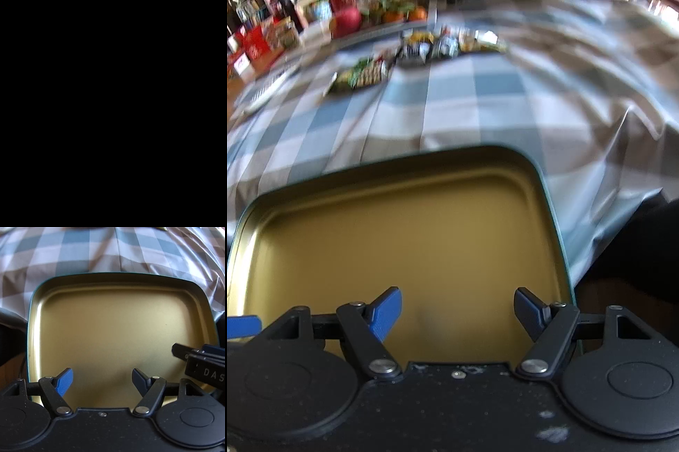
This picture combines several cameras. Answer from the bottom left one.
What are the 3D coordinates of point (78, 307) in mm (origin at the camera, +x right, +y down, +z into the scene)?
(-51, -48, 195)

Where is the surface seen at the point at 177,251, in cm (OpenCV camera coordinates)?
(18.5, -24.3, 28.1)

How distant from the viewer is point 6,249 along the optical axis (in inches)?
8.06

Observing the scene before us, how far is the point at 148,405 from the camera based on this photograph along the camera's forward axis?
63 millimetres

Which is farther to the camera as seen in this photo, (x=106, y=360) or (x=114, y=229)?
(x=114, y=229)

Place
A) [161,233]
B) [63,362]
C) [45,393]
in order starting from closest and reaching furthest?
[45,393] → [63,362] → [161,233]

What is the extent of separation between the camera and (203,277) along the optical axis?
0.902ft

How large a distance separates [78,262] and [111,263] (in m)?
0.064

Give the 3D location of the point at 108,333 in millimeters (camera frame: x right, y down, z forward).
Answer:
(-6, -8, 195)

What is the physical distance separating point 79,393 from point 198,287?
27.8cm

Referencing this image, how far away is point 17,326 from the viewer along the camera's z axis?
193mm

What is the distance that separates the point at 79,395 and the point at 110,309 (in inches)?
5.33

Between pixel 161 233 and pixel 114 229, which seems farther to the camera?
pixel 161 233

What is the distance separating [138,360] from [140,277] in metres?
0.129

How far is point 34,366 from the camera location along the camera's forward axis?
15.1 centimetres

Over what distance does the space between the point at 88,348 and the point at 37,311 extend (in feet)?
0.310

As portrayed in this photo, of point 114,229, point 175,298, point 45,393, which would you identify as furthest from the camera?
point 114,229

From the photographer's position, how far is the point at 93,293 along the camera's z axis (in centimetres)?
20.2

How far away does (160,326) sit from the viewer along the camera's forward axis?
0.691 ft

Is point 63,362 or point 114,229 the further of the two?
point 114,229

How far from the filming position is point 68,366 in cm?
17.6

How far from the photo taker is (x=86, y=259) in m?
0.226

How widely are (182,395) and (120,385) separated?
0.398 ft
